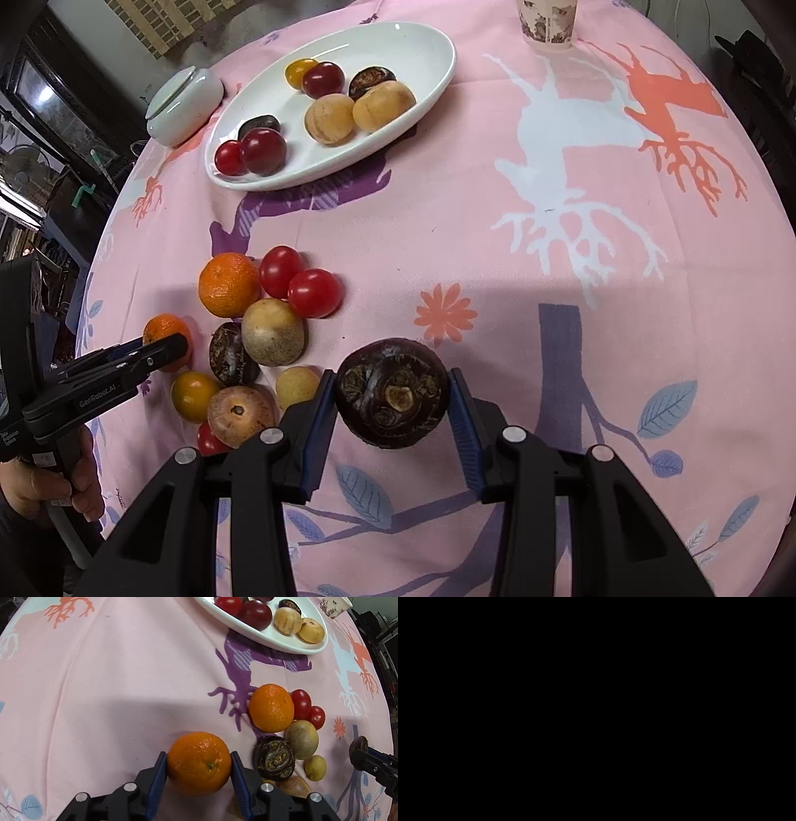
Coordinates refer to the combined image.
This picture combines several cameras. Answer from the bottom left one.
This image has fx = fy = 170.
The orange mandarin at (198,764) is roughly 42 mm across.
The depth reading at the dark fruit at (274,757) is 133 mm.
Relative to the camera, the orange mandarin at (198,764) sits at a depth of 97 mm.
